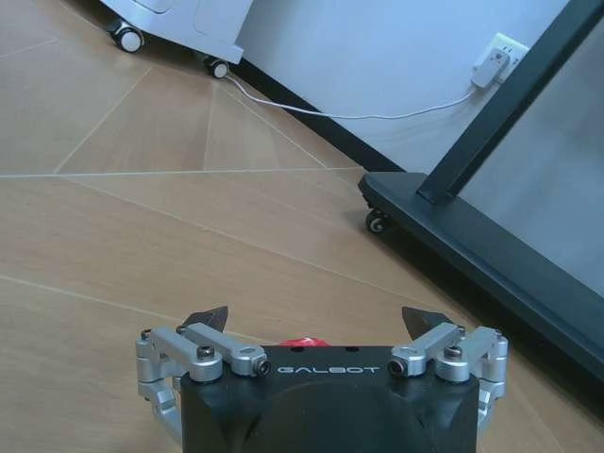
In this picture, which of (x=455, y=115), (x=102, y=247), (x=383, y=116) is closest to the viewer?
(x=102, y=247)

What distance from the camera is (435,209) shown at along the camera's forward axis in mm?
652

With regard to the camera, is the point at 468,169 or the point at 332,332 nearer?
the point at 332,332

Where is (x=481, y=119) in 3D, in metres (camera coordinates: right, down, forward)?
(0.320, -0.190, 0.635)

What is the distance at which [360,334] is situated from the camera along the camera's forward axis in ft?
1.284

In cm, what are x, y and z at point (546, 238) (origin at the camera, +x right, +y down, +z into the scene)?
(59.0, 2.1, 86.3)

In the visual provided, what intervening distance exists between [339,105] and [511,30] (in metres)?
0.447

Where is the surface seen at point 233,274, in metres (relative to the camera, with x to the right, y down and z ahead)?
(-0.063, 0.044, 0.367)

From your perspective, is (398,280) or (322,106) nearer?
(398,280)

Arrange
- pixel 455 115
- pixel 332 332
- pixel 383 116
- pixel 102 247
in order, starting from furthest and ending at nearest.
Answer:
pixel 383 116
pixel 455 115
pixel 332 332
pixel 102 247

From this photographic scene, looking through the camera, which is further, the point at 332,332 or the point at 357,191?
the point at 357,191

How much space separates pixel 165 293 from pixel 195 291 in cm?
2.7

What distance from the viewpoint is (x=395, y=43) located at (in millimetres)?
968

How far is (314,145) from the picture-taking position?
3.212 feet

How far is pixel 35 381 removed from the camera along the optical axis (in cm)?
20.1

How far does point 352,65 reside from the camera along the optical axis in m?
1.036

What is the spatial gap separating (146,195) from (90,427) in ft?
0.841

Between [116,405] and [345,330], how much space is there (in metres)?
0.232

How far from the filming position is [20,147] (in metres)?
0.359

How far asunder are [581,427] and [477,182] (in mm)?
588

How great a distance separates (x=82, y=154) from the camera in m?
0.404

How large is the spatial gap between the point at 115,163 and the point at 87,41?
0.463 metres

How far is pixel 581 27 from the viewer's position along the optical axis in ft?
1.903
